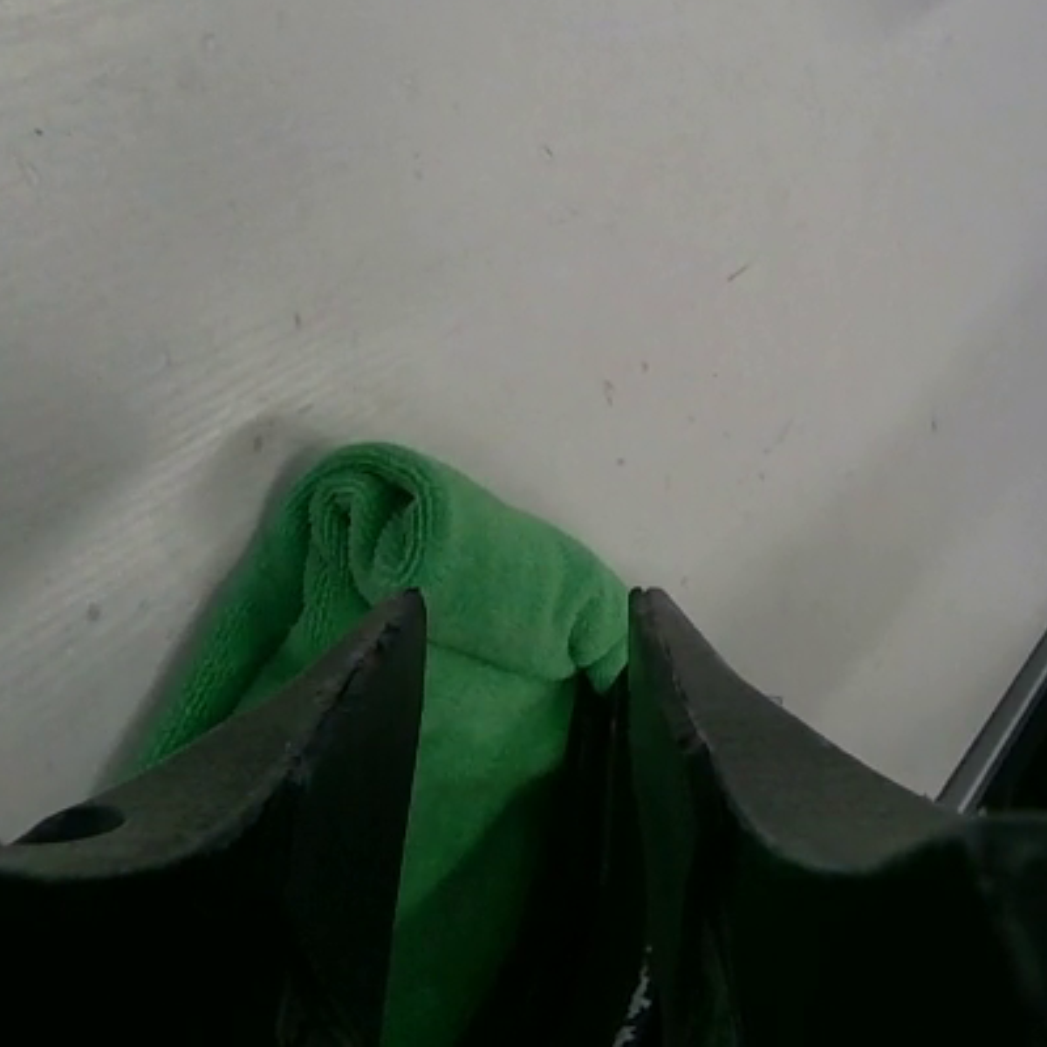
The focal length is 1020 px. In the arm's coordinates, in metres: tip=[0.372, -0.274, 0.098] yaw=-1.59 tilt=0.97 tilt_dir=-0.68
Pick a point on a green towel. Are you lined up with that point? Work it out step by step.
Green towel: pixel (378, 522)
Spot straight below the gripper: (275, 506)
Error right in the picture ≈ 0.015 m
Error up in the picture ≈ -0.003 m
Picture right, in the arm's axes = (cos(yaw), sin(yaw)) = (cos(-1.59), sin(-1.59)) = (-0.019, -1.000)
Picture up, in the arm's axes = (-sin(yaw), cos(yaw)) = (1.000, -0.019)
Move = error right × picture right + error up × picture up = 0.015 × (-0.019, -1.000) + (-0.003) × (1.000, -0.019) = (-0.003, -0.015) m
Goal = tip + move = (0.372, -0.274) + (-0.003, -0.015) = (0.369, -0.289) m
Distance to move = √((-0.003)² + (-0.015)²) = 0.015 m
Lined up (within 0.02 m)? 0.015 < 0.02, so yes
